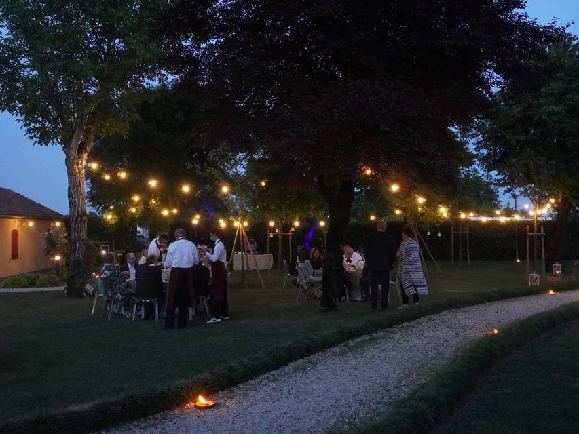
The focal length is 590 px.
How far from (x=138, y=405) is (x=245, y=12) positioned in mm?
8483

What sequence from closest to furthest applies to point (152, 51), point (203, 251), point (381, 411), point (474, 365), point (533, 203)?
point (381, 411) < point (474, 365) < point (203, 251) < point (152, 51) < point (533, 203)

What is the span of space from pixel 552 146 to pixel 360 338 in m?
14.3

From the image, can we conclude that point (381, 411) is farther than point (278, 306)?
No

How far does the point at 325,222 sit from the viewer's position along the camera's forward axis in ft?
94.3

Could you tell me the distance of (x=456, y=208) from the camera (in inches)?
1161

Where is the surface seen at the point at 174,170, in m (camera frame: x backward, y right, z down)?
(-32.02, -6.27, -2.52)

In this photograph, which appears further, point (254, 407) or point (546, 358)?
point (546, 358)

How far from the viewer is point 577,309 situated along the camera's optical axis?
11.3 metres

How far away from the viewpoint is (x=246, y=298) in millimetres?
15209

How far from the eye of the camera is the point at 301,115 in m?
10.7

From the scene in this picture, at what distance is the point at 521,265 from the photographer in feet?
92.7

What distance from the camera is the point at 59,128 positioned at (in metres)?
17.1

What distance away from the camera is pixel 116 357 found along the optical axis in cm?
788

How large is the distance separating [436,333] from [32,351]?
6.16 metres

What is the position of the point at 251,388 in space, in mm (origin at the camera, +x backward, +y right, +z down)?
(-6337, -408, 1845)

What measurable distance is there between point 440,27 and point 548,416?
7947 mm

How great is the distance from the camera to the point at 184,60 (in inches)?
497

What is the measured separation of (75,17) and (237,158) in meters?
5.94

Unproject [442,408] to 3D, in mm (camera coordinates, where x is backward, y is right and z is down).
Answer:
(-5236, 1350, 1689)

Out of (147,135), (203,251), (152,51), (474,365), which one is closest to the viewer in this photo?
(474,365)

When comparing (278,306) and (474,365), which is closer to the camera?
(474,365)

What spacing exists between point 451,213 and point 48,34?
2130 cm
